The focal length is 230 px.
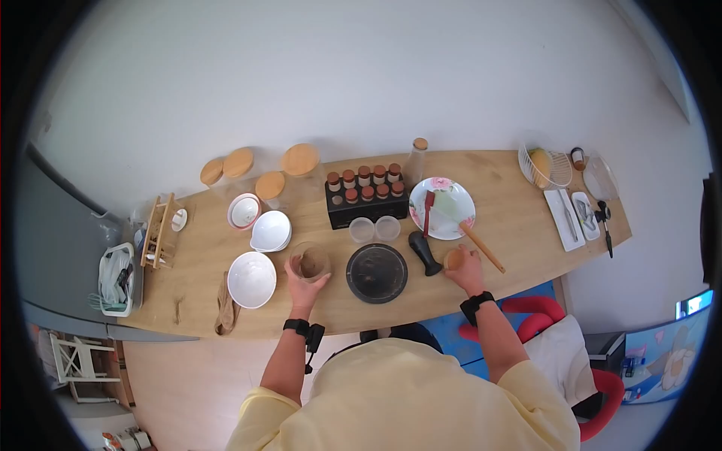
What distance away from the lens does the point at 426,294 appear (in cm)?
57.3

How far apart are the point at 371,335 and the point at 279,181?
1.08 m

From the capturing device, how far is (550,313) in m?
0.68

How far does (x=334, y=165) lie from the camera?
2.469 feet

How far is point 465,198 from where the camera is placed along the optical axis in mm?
634

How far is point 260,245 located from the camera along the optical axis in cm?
57.0

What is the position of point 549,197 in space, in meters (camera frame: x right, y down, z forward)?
(0.714, -0.135, 0.690)

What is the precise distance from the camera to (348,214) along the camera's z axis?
59.0 centimetres

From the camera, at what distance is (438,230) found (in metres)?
0.63

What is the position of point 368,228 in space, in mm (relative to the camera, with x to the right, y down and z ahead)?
(4, -8, 622)

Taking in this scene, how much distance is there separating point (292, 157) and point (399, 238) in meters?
0.35

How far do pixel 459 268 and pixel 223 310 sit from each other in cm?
65.0

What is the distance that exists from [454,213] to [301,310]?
1.581ft

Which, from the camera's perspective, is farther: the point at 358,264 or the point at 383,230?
the point at 383,230

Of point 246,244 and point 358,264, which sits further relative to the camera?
point 246,244

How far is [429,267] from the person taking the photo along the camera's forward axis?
57.2 centimetres

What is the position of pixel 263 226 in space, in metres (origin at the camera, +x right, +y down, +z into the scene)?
(-0.281, -0.014, 0.583)

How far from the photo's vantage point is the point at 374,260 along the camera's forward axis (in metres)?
0.55

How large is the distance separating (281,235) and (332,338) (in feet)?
2.82

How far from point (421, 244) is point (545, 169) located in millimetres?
622
